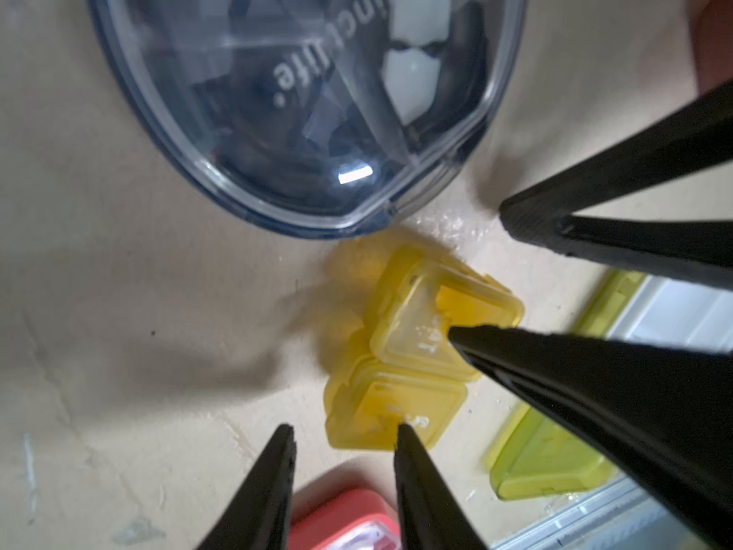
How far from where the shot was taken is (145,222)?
0.065 metres

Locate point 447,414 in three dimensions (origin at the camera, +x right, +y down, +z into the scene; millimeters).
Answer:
(24, 40, 97)

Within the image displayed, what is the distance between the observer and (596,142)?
0.099 metres

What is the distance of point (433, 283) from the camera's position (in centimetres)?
7.7

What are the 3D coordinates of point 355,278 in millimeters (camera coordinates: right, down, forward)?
(-4, 1, 91)

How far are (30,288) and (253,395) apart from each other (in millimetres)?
60

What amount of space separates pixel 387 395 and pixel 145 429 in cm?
7.3

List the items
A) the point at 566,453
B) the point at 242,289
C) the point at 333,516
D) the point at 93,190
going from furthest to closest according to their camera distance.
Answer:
1. the point at 566,453
2. the point at 333,516
3. the point at 242,289
4. the point at 93,190

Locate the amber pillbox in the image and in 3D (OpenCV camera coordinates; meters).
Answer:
[378,400], at (0.003, 0.032, 0.085)

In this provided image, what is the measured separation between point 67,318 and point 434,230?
0.315 feet

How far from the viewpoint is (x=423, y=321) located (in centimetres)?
8.1

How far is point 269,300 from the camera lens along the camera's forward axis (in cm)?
8.3

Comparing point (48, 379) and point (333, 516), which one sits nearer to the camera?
point (48, 379)

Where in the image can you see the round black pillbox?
[303,119]

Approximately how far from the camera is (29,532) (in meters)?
0.092

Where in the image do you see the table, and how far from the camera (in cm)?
(64,286), 6.5 cm

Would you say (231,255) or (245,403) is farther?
(245,403)

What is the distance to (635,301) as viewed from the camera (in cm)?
14.1

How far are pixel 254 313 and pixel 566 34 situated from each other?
0.106 m

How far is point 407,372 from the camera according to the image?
8.5 centimetres
